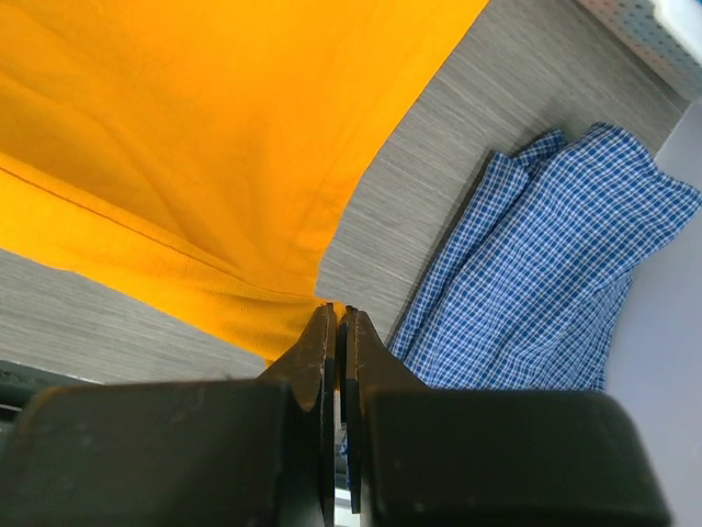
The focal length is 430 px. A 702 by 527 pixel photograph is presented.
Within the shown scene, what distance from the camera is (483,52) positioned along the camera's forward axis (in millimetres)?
288

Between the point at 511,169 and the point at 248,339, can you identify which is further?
the point at 511,169

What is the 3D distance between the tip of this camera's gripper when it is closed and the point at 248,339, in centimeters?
3.7

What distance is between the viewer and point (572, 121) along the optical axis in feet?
1.074

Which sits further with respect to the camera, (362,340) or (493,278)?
(493,278)

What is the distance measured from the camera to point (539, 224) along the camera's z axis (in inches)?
11.72

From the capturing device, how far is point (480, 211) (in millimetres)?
303

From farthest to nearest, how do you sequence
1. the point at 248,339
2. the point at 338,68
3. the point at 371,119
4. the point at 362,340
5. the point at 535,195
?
the point at 535,195
the point at 371,119
the point at 338,68
the point at 248,339
the point at 362,340

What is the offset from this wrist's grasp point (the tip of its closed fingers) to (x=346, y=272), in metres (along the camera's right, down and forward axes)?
(-0.002, -0.011, 0.165)

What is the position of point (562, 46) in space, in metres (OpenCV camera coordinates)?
(0.150, -0.155, 0.304)

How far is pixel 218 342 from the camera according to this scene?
0.304m

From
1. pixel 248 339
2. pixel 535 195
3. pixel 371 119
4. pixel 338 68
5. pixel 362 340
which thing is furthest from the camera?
pixel 535 195

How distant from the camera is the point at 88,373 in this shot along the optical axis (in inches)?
11.13

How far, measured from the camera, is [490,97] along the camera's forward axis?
0.301m

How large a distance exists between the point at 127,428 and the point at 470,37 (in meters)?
0.312

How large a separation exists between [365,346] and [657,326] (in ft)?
1.228

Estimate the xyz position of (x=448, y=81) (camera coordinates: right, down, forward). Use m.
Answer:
(0.064, -0.122, 0.288)

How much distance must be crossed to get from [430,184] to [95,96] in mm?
210

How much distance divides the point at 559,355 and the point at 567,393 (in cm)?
37.1

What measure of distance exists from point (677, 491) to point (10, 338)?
1.547 ft

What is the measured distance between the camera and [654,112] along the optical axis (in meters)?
0.348

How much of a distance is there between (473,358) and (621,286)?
156mm

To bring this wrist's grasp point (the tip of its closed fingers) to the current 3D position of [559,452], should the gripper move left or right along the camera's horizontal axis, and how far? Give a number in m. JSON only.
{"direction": "right", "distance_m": 0.018}

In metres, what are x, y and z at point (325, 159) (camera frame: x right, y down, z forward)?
(-0.016, -0.062, 0.256)

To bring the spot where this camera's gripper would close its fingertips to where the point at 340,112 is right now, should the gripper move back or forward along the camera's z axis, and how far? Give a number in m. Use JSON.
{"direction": "forward", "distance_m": 0.101}

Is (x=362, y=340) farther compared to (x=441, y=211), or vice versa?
(x=441, y=211)

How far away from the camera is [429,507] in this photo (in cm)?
2.9
